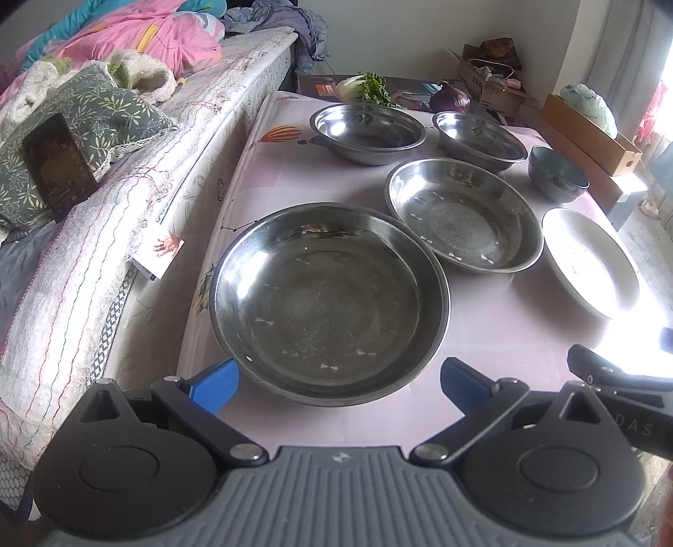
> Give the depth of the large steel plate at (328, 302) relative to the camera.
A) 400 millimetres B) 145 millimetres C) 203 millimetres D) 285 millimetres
D)
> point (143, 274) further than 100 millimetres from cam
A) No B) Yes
B)
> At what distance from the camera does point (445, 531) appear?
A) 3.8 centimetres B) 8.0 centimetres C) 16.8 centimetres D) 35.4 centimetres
A)
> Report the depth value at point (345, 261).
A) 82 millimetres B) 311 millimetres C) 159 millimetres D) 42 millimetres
B)
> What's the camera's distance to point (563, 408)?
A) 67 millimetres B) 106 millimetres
A)
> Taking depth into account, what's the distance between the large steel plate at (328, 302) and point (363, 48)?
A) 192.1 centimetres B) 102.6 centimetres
A)
